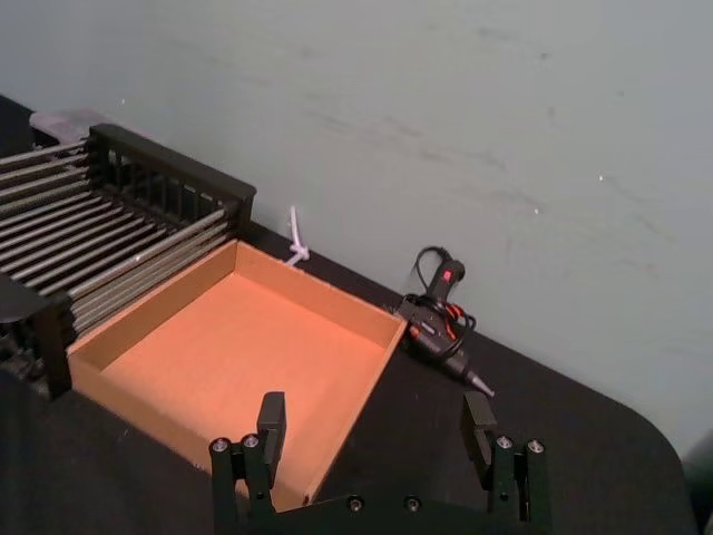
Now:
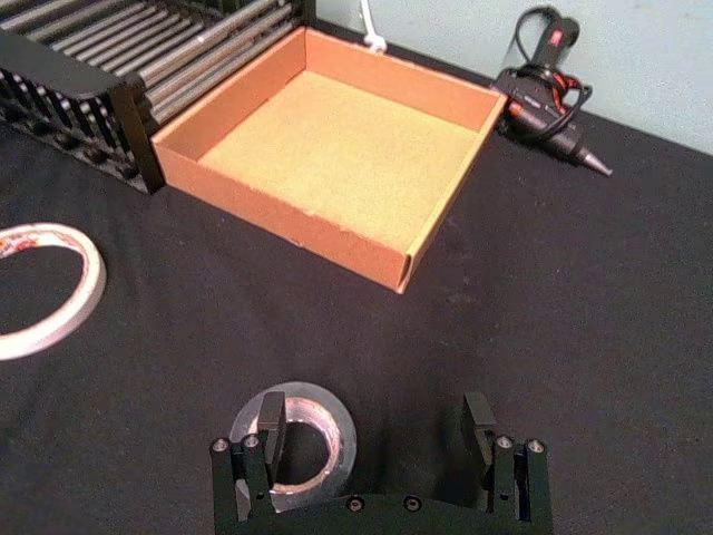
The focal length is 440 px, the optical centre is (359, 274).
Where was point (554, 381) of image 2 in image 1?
out of view
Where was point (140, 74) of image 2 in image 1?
[70, 292]
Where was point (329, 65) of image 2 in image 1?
[255, 272]
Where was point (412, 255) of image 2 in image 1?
[311, 495]
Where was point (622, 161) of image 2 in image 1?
[503, 382]
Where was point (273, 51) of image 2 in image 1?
[204, 261]
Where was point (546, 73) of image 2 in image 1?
[439, 305]
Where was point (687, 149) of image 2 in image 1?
[554, 372]
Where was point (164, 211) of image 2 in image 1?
[61, 420]
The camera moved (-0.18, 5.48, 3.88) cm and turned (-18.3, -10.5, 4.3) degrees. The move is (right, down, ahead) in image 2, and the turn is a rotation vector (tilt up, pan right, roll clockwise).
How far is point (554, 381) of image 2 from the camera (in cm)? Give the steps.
In image 1: out of view, so can't triangulate
Depth by eye ≈ 25.5 cm
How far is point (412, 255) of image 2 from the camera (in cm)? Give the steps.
In image 1: (311, 495)
Lens distortion: small
Corrected for the turn = (311, 495) rotated by (18.3, 10.5, -4.3) degrees = (403, 338)
Shift in y = 338 - 255 = 83 px
Pixels from centre = 338 - 274 = 64 px
Depth = (focal length * move down - pixels from centre * move ahead) / shift = (440 * 5.48 - 64 * 3.88) / 83 = (2411.2 - 248.32) / 83 = 2162.88 / 83 = 26.1 cm
